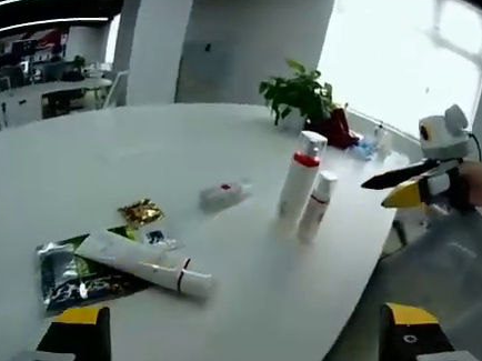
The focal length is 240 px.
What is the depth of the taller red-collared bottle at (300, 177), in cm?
42.3
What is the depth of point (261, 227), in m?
0.40
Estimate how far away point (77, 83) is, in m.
1.87
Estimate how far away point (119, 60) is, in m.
2.23
